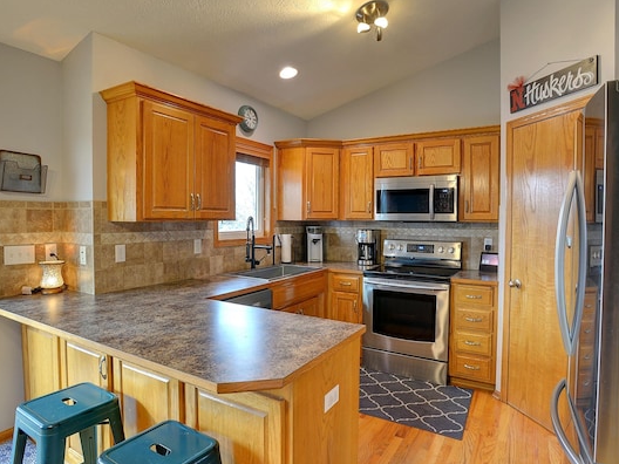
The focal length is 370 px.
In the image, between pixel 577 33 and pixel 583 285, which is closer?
pixel 583 285

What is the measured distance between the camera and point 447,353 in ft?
10.3

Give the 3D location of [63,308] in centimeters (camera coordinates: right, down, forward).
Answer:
(-133, 42, 202)

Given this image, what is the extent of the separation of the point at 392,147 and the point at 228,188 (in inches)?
68.7

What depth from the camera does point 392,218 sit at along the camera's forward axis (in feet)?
12.1

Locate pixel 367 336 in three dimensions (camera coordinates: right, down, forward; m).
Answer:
(0.55, 0.99, 3.51)

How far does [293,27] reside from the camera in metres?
2.71

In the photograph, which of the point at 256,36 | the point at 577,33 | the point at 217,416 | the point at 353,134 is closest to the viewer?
the point at 217,416

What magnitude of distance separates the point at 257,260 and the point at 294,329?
83.9 inches

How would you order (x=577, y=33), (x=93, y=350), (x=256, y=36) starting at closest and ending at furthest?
1. (x=93, y=350)
2. (x=577, y=33)
3. (x=256, y=36)

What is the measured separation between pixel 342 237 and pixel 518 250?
2.04 m

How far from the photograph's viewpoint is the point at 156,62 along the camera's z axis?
2712mm

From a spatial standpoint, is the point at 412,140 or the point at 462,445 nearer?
the point at 462,445

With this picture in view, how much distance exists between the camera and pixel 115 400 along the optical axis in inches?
61.0

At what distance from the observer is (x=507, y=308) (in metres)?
2.75

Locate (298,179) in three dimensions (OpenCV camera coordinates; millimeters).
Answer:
(-118, -563, 3972)

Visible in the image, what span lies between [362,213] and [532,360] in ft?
6.51

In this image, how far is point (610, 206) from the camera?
1047mm

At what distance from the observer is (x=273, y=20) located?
2.58m

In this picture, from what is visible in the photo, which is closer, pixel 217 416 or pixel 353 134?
pixel 217 416

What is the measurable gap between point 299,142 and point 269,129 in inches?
13.9

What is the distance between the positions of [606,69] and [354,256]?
2.79 m

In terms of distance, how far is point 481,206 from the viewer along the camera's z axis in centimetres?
334
